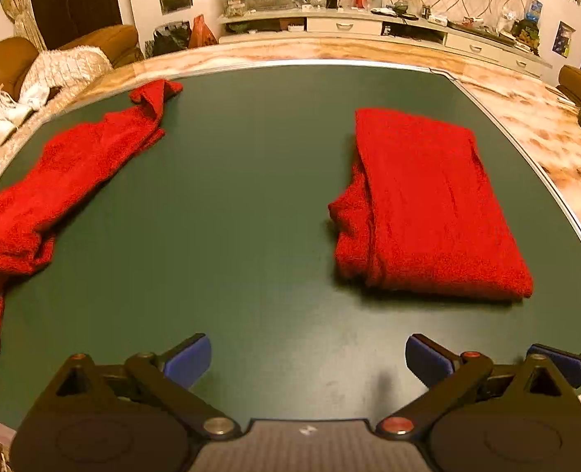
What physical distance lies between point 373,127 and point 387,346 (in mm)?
189

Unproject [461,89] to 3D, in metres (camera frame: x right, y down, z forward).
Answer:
(0.293, -0.264, 0.430)

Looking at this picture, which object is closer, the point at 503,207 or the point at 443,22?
the point at 503,207

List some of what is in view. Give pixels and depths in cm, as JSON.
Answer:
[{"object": "green counter", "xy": [240, 223], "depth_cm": 23.8}, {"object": "loose red garment", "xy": [55, 182], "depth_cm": 27.3}]

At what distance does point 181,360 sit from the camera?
0.10 meters

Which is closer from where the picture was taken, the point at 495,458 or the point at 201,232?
the point at 495,458

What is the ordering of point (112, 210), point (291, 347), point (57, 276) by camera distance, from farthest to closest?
point (112, 210)
point (57, 276)
point (291, 347)

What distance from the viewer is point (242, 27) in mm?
1737

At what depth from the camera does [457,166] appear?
9.25 inches

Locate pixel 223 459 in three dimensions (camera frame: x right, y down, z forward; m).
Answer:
(-0.013, 0.042, 0.045)

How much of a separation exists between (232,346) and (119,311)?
0.09m

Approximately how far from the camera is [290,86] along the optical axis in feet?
1.32

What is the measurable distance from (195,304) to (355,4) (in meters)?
2.26

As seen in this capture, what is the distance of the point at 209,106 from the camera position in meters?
0.38

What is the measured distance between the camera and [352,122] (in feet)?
1.10

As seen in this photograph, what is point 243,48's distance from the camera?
24.23 inches

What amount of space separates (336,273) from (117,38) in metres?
1.60

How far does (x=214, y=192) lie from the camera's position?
0.26 meters
